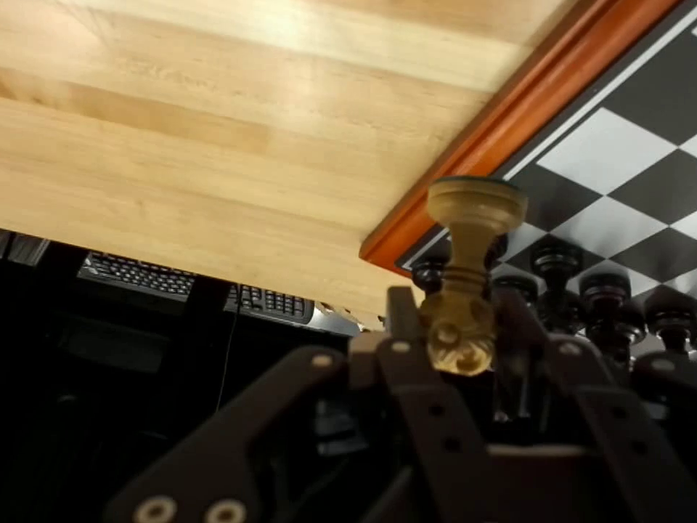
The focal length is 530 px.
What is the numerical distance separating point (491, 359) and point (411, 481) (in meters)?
0.083

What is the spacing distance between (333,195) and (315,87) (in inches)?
3.20

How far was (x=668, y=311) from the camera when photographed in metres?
0.316

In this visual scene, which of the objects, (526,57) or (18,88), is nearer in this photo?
(526,57)

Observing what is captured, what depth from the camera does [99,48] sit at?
0.869 feet

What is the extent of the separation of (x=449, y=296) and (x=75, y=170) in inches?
12.10

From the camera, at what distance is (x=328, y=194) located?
1.067 feet

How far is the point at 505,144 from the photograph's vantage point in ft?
0.771

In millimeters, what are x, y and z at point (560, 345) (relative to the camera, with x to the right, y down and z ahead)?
(50, 20, 125)

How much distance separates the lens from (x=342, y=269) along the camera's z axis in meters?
0.401

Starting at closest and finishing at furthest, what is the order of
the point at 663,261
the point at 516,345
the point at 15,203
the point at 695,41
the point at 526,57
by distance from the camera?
the point at 516,345 → the point at 695,41 → the point at 526,57 → the point at 663,261 → the point at 15,203

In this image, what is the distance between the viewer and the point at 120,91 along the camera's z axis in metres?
0.288

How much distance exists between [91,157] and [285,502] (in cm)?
31.3

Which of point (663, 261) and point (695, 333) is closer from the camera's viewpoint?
point (663, 261)

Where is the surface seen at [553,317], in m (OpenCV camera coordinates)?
(0.112, 0.031, 0.288)

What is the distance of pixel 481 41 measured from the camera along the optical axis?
0.706ft

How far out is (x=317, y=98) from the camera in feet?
0.855

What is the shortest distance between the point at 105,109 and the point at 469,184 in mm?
229

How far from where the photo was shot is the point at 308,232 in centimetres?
36.8

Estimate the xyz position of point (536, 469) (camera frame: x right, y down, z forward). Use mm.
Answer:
(32, 35, 89)

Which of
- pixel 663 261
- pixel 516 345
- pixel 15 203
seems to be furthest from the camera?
pixel 15 203

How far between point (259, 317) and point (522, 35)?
866mm

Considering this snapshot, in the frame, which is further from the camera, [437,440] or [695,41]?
[695,41]
